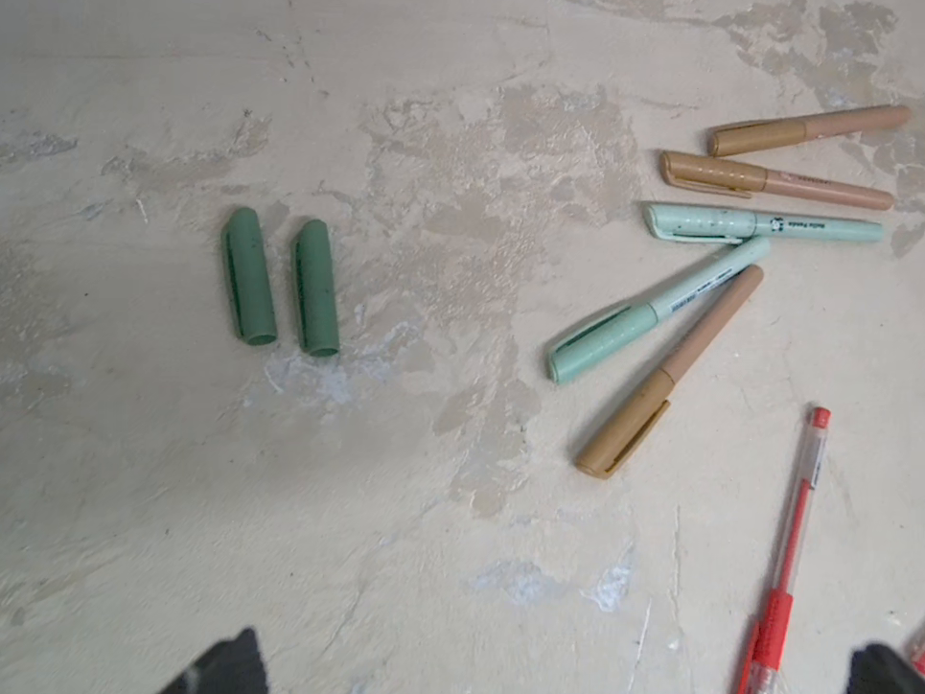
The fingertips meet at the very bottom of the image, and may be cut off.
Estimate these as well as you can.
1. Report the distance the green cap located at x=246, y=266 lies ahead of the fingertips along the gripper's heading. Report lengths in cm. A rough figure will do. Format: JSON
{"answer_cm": 20}
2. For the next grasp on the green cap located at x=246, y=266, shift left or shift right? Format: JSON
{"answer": "left"}
